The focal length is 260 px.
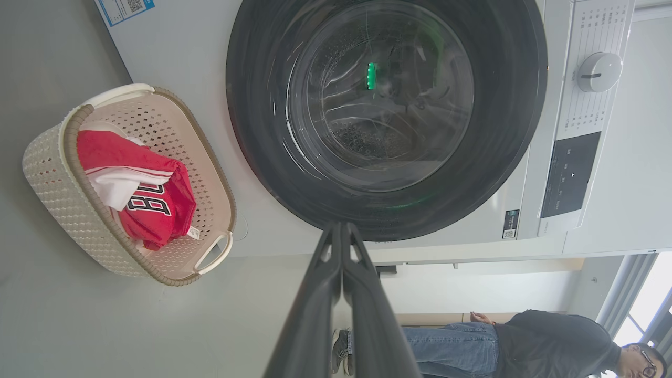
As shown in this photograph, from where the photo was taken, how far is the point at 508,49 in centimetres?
31.4

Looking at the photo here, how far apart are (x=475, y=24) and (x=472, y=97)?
99 mm

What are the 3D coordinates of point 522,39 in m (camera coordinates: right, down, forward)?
(0.223, -0.198, 0.301)

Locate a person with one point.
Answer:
(525,335)

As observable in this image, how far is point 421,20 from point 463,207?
28.4cm

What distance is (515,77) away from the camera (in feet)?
1.075

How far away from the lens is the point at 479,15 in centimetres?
30.7

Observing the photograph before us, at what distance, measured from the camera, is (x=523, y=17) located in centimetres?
29.1

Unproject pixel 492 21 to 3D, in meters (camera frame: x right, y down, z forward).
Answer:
(0.189, -0.220, 0.304)

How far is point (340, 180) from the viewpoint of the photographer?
48.2 centimetres

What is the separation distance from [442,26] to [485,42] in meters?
0.062

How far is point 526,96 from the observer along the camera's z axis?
13.05 inches

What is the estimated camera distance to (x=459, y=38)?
13.51 inches

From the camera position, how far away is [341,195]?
484mm
